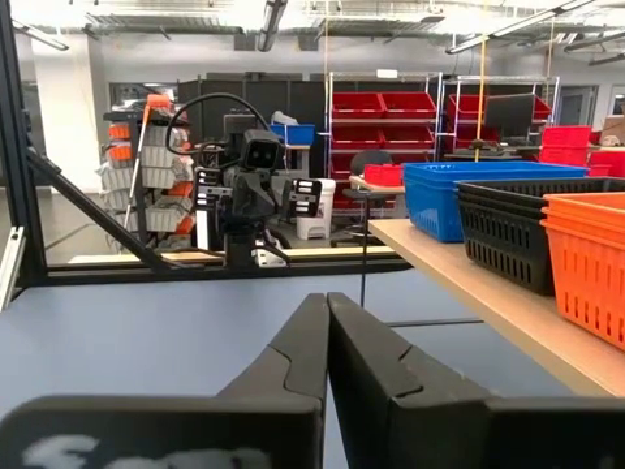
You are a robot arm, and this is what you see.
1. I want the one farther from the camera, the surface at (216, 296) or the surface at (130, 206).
It's the surface at (130, 206).
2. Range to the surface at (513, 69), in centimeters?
I'd estimate 500 cm.
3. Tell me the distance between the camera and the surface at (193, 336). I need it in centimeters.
Depth: 54 cm.
